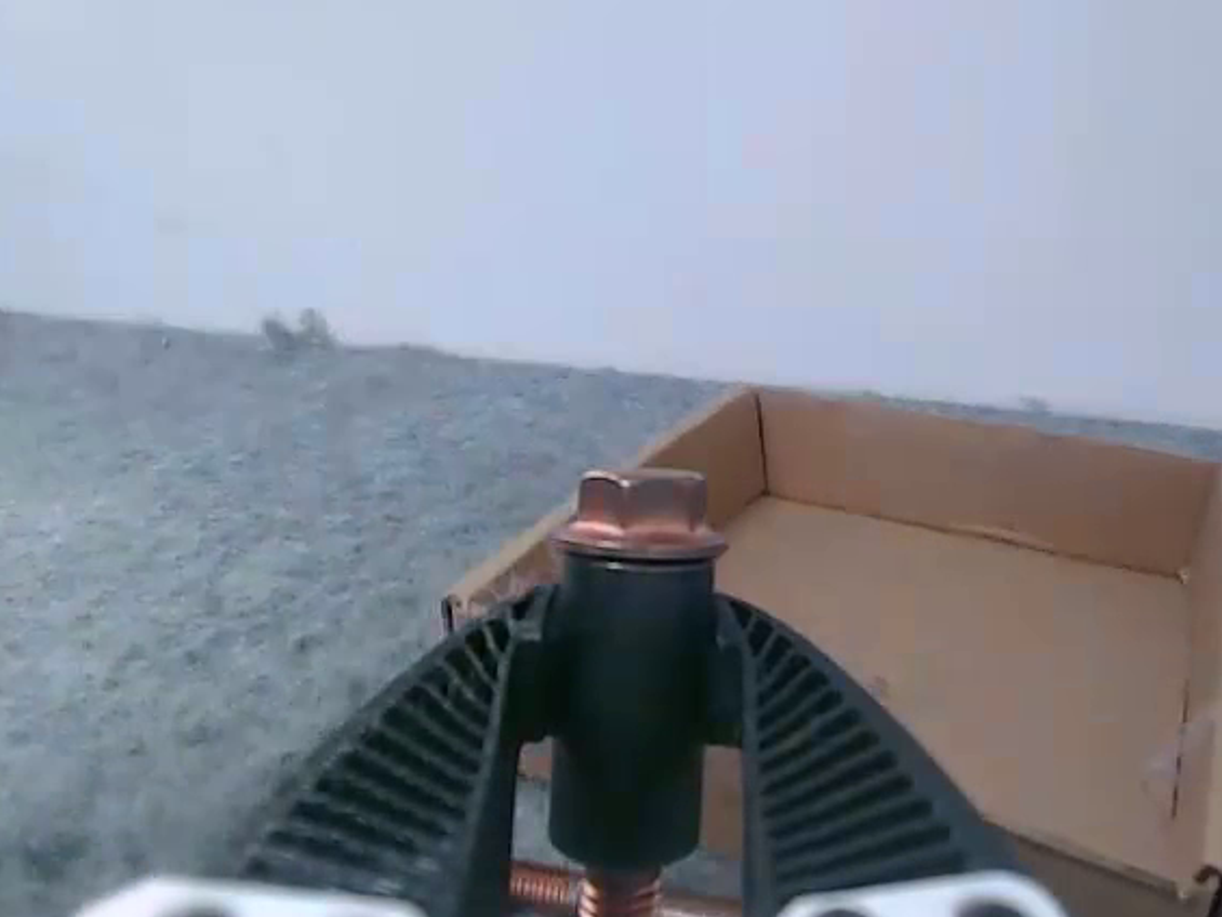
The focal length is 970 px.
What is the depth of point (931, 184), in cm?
43.5
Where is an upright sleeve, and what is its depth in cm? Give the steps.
Location: (626, 723)
Edges: (544, 694), (710, 703)
Apparent size = sqrt((710 - 544)^2 + (703 - 694)^2) = 166 px
Physical size ≈ 2.0 cm
Depth = focal length * physical size / apparent size = 970 * 2.0 / 166 = 11.7 cm
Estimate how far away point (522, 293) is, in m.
0.518
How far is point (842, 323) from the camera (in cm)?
47.4
